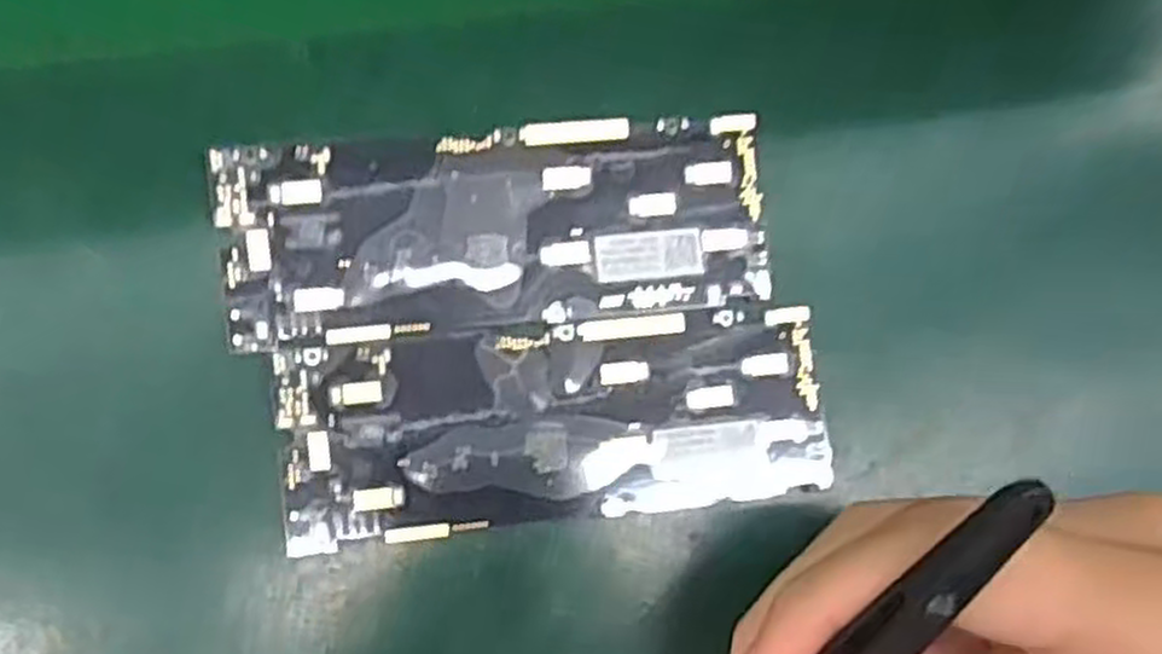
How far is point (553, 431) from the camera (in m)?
0.213
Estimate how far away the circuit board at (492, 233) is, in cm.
21.6
